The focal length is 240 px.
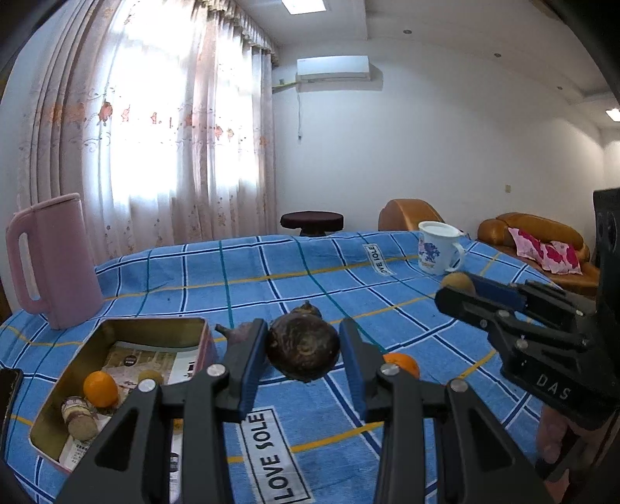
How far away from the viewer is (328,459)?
0.130 metres

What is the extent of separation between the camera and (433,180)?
2.200 m

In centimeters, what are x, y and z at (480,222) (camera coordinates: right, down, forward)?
(209.7, -50.1, 218.4)

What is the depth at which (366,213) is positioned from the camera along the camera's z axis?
8.217 ft

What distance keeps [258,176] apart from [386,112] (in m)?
1.560

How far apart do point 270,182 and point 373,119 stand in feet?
4.367

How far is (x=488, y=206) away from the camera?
6.881 feet

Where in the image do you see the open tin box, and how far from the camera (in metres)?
[116,330], 0.219 metres

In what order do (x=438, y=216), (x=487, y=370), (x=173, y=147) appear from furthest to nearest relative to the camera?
(x=438, y=216)
(x=173, y=147)
(x=487, y=370)

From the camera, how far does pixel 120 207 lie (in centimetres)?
86.1

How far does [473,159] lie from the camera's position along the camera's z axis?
198.2 cm

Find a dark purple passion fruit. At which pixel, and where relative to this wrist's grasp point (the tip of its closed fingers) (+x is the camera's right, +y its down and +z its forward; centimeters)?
(303, 351), offset (0.1, 0.6, -2.4)

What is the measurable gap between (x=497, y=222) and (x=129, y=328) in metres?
2.920

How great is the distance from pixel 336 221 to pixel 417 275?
1.721 metres

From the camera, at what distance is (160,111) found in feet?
3.072

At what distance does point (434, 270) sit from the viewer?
453mm

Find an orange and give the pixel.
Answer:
(100, 389)

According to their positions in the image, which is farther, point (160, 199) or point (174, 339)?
point (160, 199)

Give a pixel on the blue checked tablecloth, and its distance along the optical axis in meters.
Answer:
(318,271), 0.458 meters

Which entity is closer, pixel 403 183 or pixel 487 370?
pixel 487 370

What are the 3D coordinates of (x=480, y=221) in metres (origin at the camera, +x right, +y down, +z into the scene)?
(2.093, -0.513, 2.179)
